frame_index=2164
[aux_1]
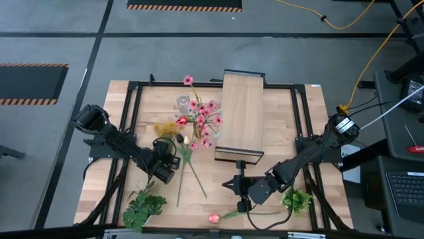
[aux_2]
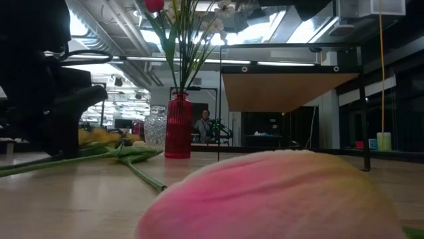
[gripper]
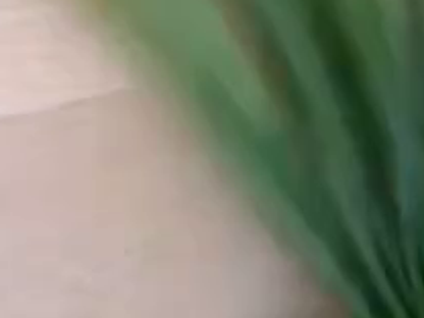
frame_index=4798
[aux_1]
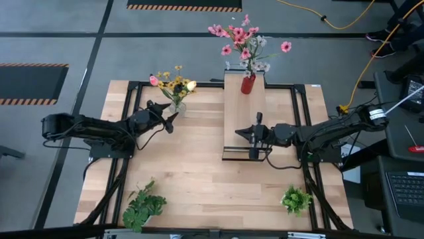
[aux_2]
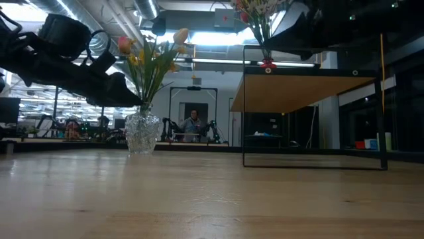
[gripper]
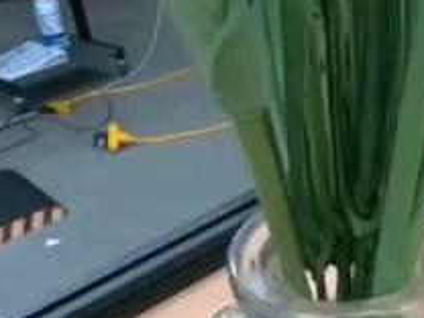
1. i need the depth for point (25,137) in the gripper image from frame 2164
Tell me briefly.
That's 4.6 inches.
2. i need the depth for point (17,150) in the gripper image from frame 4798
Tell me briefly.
Close to 107.5 inches.
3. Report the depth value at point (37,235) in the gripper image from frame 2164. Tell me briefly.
That's 4.4 inches.
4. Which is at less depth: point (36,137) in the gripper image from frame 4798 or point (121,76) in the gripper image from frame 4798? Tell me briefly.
Point (36,137) in the gripper image from frame 4798.
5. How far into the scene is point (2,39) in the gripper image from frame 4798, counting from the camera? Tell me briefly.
Looks like 141.5 inches.
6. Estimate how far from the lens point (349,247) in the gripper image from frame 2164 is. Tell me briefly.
Roughly 4.1 inches from the viewpoint.
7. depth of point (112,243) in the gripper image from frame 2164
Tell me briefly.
Looks like 4.3 inches.
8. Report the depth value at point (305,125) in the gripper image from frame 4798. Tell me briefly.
It's about 4.1 inches away.
